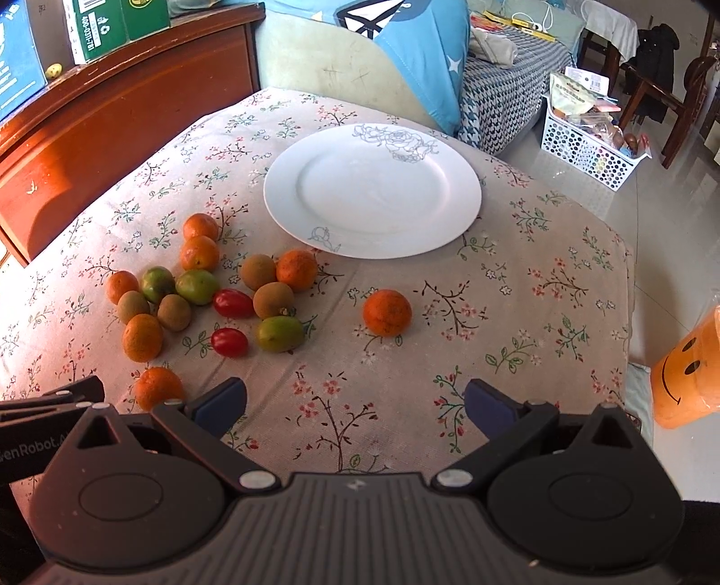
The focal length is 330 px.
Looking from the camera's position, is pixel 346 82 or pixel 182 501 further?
pixel 346 82

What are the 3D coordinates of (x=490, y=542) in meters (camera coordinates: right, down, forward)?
(0.021, 0.037, 0.039)

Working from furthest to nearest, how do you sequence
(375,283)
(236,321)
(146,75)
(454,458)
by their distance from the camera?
(146,75) > (375,283) > (236,321) > (454,458)

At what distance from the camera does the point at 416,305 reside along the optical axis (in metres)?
0.241

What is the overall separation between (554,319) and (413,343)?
0.122m

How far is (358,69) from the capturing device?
1.174 ft

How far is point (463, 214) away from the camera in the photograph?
0.894 feet

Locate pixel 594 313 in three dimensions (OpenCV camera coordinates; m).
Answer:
(0.207, 0.010, 0.235)

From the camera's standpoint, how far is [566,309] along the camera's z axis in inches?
9.41

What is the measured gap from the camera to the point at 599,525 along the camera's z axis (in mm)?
35

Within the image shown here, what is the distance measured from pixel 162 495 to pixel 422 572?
0.149 feet

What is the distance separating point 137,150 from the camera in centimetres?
34.9

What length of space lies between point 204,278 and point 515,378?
0.232 metres

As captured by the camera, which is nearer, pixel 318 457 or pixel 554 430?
pixel 554 430

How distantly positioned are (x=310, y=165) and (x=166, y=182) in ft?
0.584

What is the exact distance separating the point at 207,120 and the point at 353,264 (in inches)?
13.86

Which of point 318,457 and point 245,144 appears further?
point 245,144

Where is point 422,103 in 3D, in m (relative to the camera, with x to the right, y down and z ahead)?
(0.082, -0.239, 0.346)

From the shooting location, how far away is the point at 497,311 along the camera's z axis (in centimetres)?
23.8

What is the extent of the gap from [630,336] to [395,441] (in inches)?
9.14

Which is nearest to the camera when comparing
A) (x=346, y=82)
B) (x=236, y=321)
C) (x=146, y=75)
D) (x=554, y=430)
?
(x=554, y=430)

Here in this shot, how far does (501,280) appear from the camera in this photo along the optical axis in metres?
0.254

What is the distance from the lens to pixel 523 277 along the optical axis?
0.840 ft
